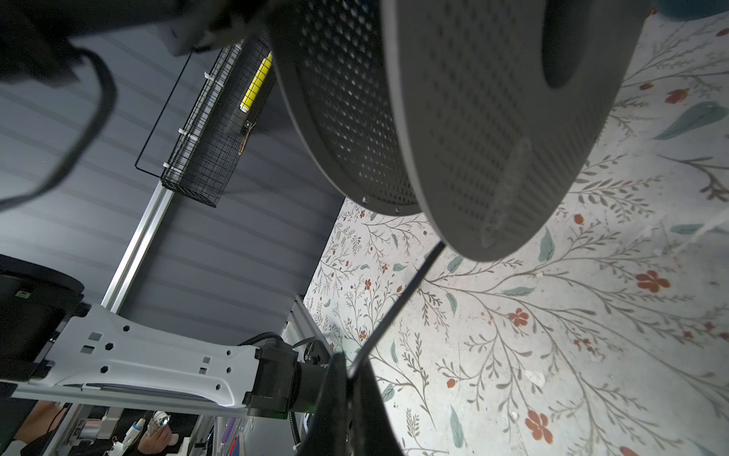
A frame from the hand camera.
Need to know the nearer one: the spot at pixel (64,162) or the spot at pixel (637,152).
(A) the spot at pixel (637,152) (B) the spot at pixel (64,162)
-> A
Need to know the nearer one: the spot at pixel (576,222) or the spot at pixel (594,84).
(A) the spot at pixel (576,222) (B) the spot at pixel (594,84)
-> B
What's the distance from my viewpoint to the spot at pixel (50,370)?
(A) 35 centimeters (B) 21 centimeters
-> B
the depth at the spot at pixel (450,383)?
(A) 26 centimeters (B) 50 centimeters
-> A
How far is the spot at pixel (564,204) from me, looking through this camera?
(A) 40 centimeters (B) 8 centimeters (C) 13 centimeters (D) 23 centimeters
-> D
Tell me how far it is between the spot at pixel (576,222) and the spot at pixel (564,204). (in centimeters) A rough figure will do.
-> 2 centimeters
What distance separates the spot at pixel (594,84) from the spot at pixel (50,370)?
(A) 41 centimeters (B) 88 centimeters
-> A
